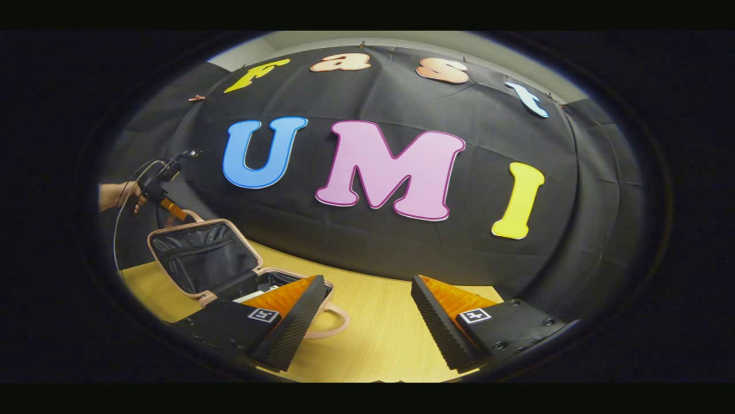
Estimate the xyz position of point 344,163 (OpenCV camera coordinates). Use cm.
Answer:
(-6.2, -17.0, 42.8)

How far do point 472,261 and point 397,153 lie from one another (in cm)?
46.3

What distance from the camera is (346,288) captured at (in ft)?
1.690

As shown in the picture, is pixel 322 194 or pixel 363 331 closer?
pixel 363 331

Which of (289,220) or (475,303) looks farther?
(289,220)

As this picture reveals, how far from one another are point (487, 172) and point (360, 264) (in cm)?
51.7

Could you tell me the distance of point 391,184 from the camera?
0.436 metres

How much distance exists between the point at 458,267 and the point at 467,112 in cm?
57.0

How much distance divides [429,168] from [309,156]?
325 millimetres

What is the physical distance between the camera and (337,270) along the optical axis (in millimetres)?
587

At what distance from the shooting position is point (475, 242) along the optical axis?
0.469 metres

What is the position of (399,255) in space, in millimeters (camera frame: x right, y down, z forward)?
(98, 121, 522)

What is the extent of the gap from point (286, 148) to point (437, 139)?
42.4 centimetres

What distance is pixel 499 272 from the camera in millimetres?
501

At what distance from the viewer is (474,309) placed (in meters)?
0.075

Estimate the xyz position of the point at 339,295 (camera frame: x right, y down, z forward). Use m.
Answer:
(-0.088, 0.258, 0.482)

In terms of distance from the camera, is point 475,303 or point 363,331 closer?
point 475,303

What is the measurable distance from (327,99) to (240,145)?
0.352m

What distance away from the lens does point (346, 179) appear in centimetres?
44.4

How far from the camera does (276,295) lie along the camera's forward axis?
98 mm

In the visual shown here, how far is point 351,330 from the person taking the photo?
356mm
